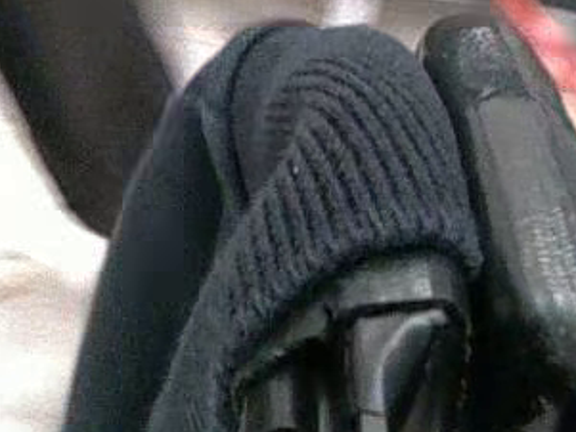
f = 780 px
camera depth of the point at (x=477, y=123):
7 centimeters
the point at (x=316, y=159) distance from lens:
6 centimeters
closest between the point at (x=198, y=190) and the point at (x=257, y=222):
the point at (x=257, y=222)
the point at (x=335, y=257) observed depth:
6 centimeters
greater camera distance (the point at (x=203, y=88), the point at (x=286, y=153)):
the point at (x=203, y=88)
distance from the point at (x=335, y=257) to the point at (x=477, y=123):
2 centimeters
